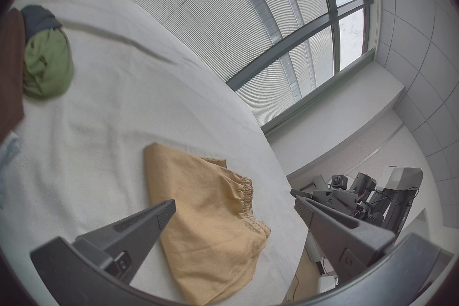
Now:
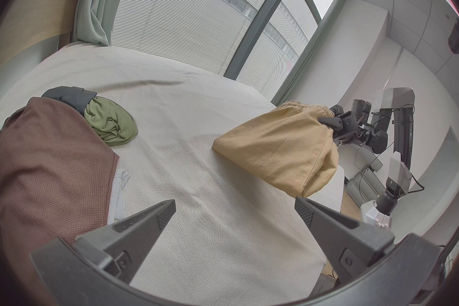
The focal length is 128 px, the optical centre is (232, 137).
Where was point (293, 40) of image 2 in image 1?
[303, 81]
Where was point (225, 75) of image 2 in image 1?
[226, 83]
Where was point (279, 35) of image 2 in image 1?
[293, 71]
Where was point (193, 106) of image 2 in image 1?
[165, 94]
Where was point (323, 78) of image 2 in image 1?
[317, 126]
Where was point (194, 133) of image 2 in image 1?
[140, 127]
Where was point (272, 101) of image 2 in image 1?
[262, 128]
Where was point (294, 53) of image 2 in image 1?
[298, 93]
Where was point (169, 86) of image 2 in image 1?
[154, 59]
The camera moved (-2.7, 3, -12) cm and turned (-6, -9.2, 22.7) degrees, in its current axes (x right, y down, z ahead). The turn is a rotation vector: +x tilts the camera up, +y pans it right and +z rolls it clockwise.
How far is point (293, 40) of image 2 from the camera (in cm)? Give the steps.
Match in image 1: (303, 81)
Lens distortion: too large to triangulate
Depth by eye ≈ 144.1 cm
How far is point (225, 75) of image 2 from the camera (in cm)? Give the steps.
Match in image 1: (226, 83)
Lens distortion: small
Corrected for the turn = (226, 83) rotated by (6, 9.2, -22.7) degrees = (222, 70)
Parallax in y = 70 - 75 = -5 px, too small to triangulate
Depth by eye ≈ 146.9 cm
